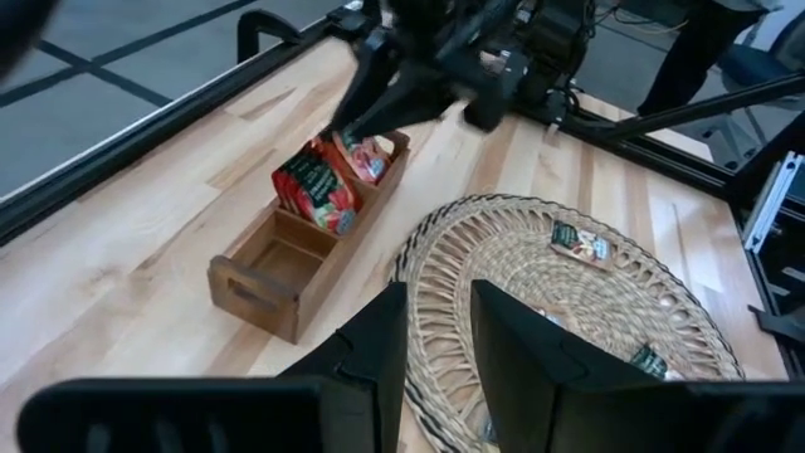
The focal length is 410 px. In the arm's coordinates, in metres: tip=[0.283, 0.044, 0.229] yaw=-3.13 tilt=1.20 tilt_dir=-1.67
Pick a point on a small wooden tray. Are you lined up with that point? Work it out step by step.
Small wooden tray: pixel (297, 247)
Spot straight below the gripper: below the picture
Error right in the picture ≈ -0.061 m
Error up in the picture ≈ 0.199 m
Picture right, in the arm's axes = (cos(yaw), sin(yaw)) = (cos(-3.13), sin(-3.13)) = (-1.000, -0.012)
Picture up, in the arm's axes = (-sin(yaw), cos(yaw)) = (0.012, -1.000)
Move = error right × picture right + error up × picture up = -0.061 × (-1.000, -0.012) + 0.199 × (0.012, -1.000) = (0.063, -0.198) m
Goal = tip + move = (0.283, 0.044) + (0.063, -0.198) = (0.346, -0.154) m
Length of the move = √(0.063² + (-0.198)²) = 0.208 m
Lined up (within 0.02 m)? 0.208 ≥ 0.02, so no
